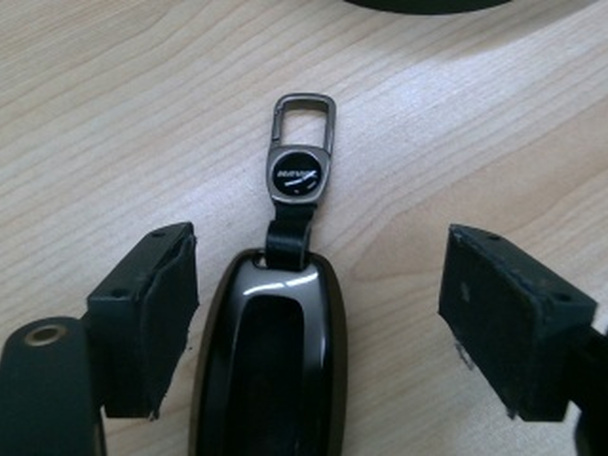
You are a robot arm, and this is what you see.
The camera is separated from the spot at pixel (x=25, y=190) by 14 cm.
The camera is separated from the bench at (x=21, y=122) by 15 cm.
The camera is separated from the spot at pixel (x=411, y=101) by 14 cm.
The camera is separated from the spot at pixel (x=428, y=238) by 13 cm.
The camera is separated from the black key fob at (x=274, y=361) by 9 cm.
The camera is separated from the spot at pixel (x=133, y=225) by 14 cm.
